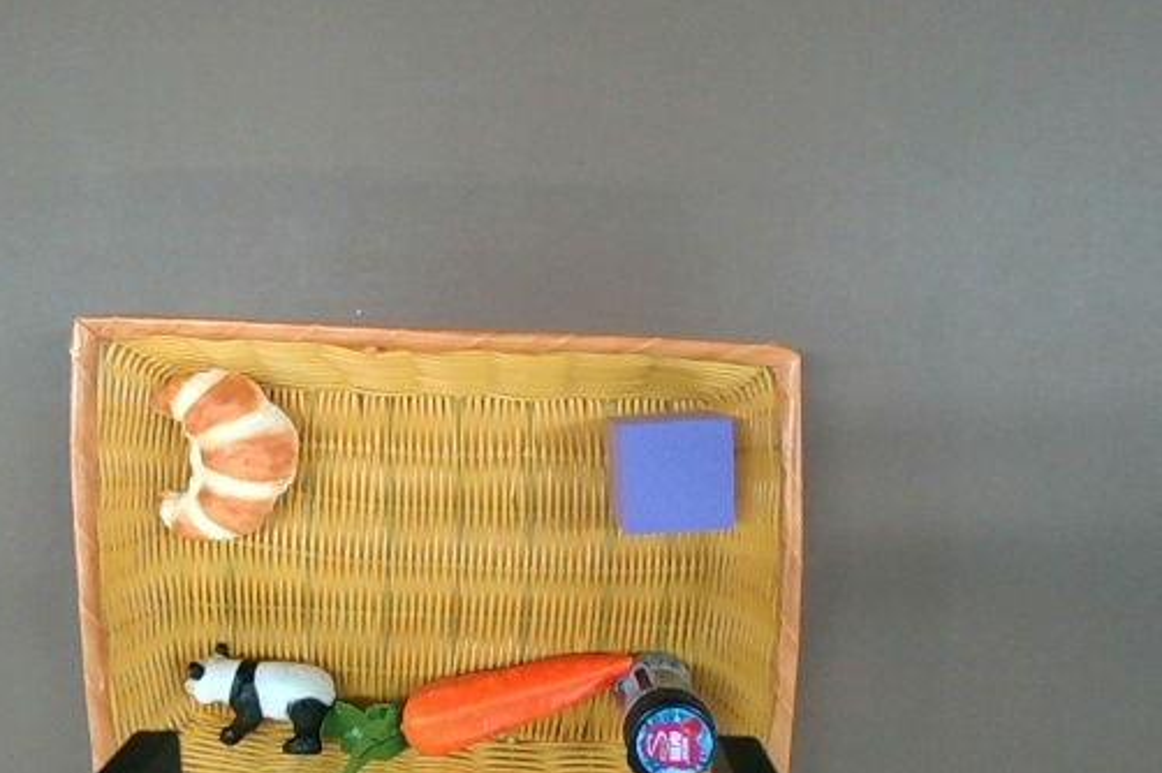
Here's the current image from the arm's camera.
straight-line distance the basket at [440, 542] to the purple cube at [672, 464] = 154 mm
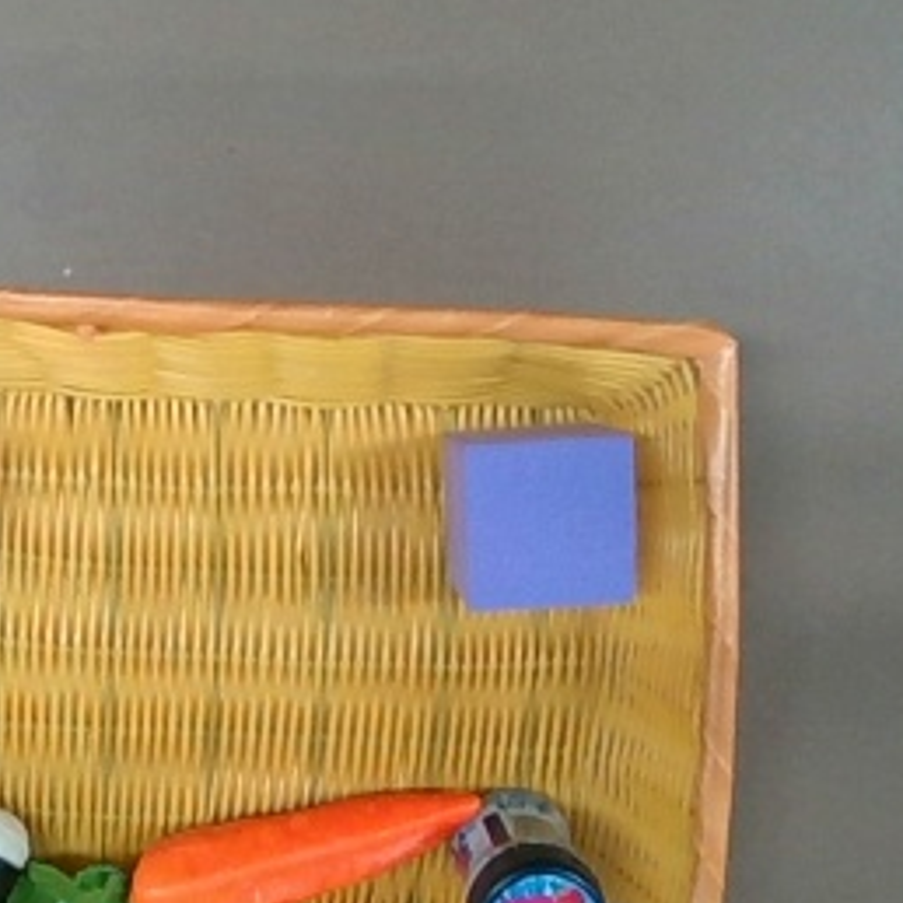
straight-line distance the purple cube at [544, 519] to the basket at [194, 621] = 151 mm
